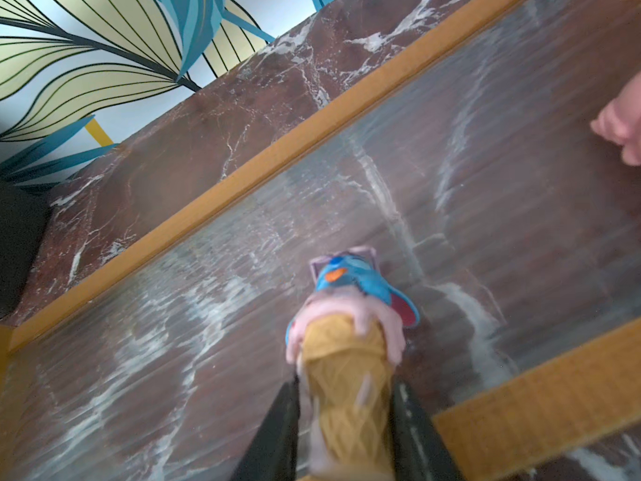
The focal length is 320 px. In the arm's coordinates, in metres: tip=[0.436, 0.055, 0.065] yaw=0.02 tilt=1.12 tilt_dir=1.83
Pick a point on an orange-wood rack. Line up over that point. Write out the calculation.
Orange-wood rack: pixel (581, 407)
Spot straight below the gripper: (344, 396)
Offset right in the picture: about 0.063 m
Offset up in the picture: about -0.002 m
Picture right, in the arm's axes = (cos(yaw), sin(yaw)) = (cos(0.02), sin(0.02)) = (1.000, 0.020)
Picture up, in the arm's axes = (-sin(yaw), cos(yaw)) = (-0.020, 1.000)
Move = offset right * picture right + offset up * picture up = 0.063 * (1.000, 0.020) + (-0.002) * (-0.020, 1.000) = (0.063, -0.001) m
New position = tip + move = (0.436, 0.055) + (0.063, -0.001) = (0.499, 0.054) m
Length of the move = sqrt(0.063^2 + (-0.001)^2) = 0.063 m
Lined up before the move (within 0.02 m)? 0.063 >= 0.02, so no
